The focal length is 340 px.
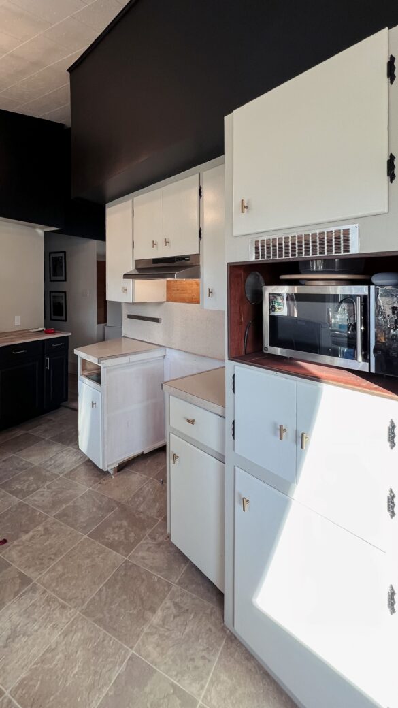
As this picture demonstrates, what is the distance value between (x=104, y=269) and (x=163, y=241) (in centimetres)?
397

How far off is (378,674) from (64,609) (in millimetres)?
1367

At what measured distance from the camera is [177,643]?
1475mm

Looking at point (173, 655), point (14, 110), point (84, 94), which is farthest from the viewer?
point (14, 110)

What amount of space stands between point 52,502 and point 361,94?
280 cm

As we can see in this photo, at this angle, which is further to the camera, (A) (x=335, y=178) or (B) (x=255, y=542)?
(B) (x=255, y=542)

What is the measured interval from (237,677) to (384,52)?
6.95 feet

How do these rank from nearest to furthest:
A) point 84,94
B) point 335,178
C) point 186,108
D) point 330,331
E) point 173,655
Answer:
point 335,178 → point 330,331 → point 173,655 → point 186,108 → point 84,94

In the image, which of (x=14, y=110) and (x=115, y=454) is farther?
(x=14, y=110)

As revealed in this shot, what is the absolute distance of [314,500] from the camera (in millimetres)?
1109

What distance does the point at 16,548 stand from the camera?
2039 mm

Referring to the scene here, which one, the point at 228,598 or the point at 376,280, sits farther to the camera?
the point at 228,598

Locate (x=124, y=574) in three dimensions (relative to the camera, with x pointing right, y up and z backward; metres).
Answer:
(-0.40, -1.19, -1.84)

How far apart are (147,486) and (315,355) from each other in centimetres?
199

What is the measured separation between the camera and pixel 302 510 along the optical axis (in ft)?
3.76

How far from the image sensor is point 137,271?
2.83 m

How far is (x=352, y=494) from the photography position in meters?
1.01

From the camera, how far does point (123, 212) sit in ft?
9.73

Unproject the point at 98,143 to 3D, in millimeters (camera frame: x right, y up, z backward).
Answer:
(-757, 1582, -2561)

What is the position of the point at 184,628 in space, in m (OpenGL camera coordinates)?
(-0.06, -1.24, -1.54)

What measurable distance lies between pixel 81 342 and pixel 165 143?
4.89m

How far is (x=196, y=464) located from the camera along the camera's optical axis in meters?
1.67

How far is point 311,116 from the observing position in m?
1.02
